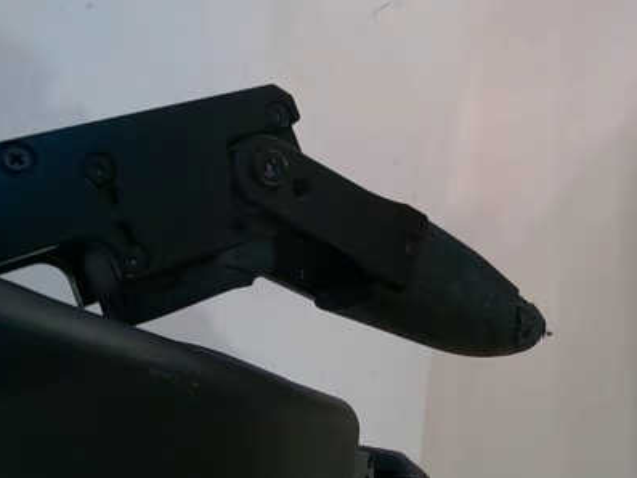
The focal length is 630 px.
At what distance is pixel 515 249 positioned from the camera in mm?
760

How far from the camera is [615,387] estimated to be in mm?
640

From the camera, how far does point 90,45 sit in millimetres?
235

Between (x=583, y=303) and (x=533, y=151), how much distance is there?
21.5 cm

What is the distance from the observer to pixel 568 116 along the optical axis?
2.643 feet

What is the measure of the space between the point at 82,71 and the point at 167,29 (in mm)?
56

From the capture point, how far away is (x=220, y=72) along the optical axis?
30.6 cm

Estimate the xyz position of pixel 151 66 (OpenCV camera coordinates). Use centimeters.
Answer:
(-7.0, -7.2, 26.3)

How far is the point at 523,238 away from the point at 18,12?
656mm

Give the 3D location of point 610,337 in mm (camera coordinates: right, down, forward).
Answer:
(309, 105, 665)

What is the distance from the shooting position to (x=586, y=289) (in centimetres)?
69.9

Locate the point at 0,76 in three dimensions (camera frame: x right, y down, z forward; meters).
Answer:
(-0.102, -0.052, 0.202)

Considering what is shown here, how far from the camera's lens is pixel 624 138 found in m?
0.757

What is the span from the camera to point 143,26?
10.26 inches

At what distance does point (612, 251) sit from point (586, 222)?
1.85 inches

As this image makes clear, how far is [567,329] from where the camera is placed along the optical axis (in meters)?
0.689

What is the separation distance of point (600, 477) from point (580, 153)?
1.244ft

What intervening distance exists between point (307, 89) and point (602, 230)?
1.578ft
